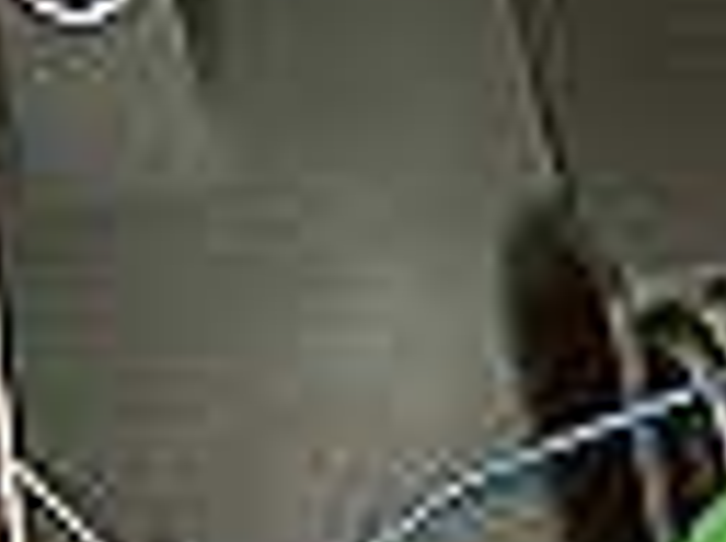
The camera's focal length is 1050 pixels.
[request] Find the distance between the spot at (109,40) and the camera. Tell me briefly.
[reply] Maybe 43.7 cm.
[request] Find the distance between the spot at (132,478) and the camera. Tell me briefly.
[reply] Maybe 39.5 cm.
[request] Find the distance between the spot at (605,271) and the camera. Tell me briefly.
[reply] Maybe 37.9 cm.
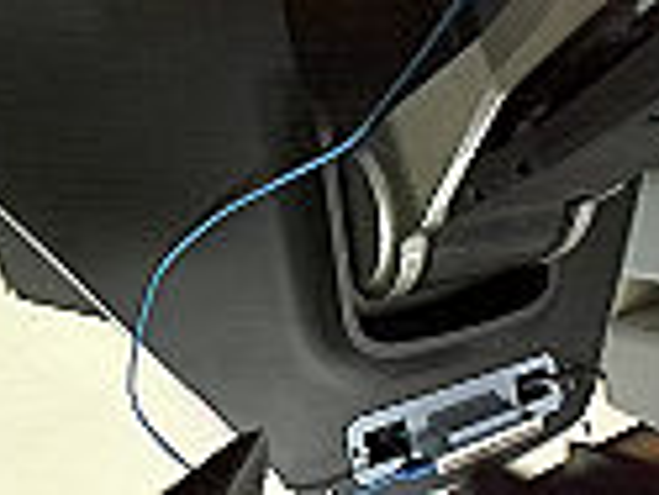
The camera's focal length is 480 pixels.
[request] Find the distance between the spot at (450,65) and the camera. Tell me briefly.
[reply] Maybe 26.5 cm.
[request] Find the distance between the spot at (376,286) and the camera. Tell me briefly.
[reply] Maybe 32.8 cm.
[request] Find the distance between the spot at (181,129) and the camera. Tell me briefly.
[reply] Maybe 34.2 cm.
